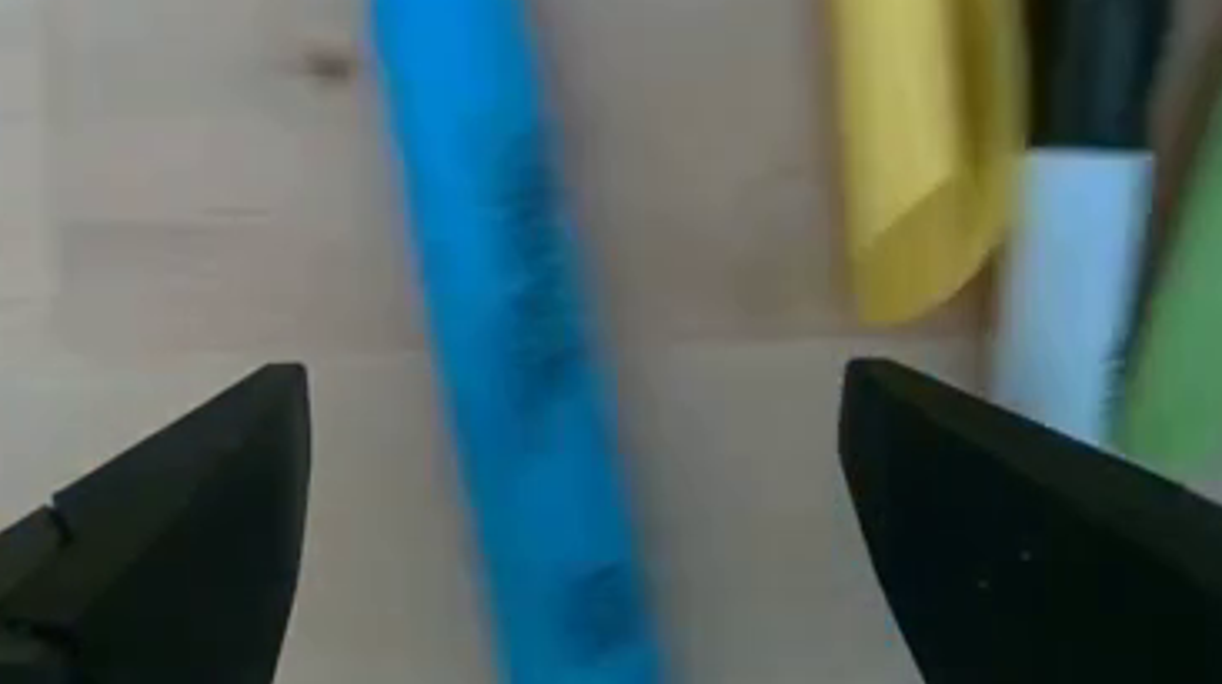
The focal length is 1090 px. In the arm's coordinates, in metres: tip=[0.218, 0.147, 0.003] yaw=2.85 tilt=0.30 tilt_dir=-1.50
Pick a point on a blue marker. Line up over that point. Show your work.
Blue marker: pixel (529, 395)
Spot straight below the gripper: (567, 391)
Error right in the image ≈ -0.004 m
Error up in the image ≈ 0.000 m
Image right, in the arm's axes = (cos(yaw), sin(yaw)) = (cos(2.85), sin(2.85)) = (-0.958, 0.287)
Image up, in the arm's axes = (-sin(yaw), cos(yaw)) = (-0.287, -0.958)
Move = error right · image right + error up · image up = -0.004 · (-0.958, 0.287) + 0.000 · (-0.287, -0.958) = (0.004, -0.001) m
New position = tip + move = (0.218, 0.147) + (0.004, -0.001) = (0.222, 0.146) m
Distance to move = √(0.004² + (-0.001)²) = 0.004 m
Lined up already (within 0.02 m)? 0.004 < 0.02, so yes
